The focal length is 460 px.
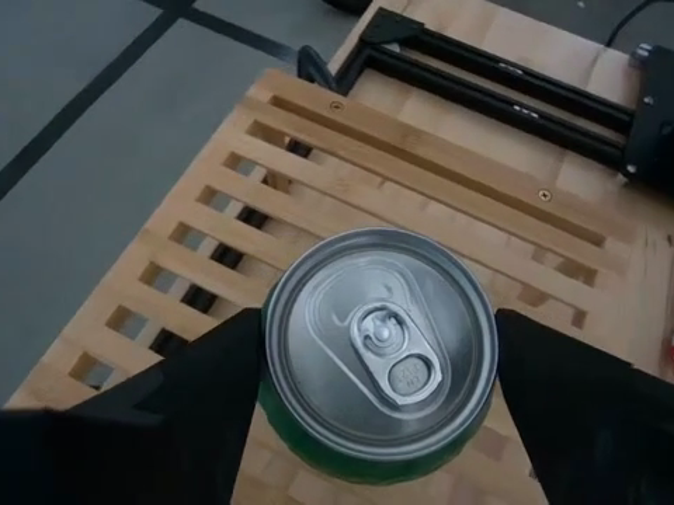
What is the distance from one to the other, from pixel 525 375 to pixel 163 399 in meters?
0.068

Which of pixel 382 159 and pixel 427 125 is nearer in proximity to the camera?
pixel 382 159

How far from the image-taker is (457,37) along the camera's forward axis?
56.2cm

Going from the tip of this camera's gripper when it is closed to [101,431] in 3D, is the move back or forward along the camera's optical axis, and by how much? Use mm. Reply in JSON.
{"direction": "back", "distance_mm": 65}

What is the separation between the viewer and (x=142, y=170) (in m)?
1.405

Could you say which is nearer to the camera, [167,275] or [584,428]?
[584,428]

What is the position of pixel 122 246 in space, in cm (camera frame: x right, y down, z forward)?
(-60.3, -1.8, 129.3)

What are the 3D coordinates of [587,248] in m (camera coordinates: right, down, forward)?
(0.145, -0.002, 0.257)

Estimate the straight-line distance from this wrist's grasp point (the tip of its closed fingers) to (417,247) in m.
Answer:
0.023

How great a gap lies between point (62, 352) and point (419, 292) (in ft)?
0.631

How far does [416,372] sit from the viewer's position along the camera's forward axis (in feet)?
0.324

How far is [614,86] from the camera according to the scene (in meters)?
0.543

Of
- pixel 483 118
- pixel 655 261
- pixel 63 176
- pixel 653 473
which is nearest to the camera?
pixel 653 473

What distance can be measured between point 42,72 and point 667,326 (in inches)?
73.28

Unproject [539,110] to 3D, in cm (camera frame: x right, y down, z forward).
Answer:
(22.6, -15.8, 49.9)

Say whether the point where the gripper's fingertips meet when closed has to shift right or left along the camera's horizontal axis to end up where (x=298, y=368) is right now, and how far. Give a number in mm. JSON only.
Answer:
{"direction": "left", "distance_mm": 21}

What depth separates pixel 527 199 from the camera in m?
0.268

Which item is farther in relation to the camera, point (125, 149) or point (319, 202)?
point (125, 149)

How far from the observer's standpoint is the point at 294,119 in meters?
0.286

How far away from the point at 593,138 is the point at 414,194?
0.331 m

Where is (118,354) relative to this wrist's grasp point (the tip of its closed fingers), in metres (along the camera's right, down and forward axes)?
(-0.118, 0.029, 0.111)

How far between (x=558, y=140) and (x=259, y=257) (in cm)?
40.2

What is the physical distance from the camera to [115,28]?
165.8 centimetres

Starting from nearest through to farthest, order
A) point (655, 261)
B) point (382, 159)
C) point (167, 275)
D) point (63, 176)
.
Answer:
point (167, 275) → point (382, 159) → point (655, 261) → point (63, 176)

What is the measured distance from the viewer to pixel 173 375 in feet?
0.231

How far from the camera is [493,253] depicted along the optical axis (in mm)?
252

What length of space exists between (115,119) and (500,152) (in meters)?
1.372
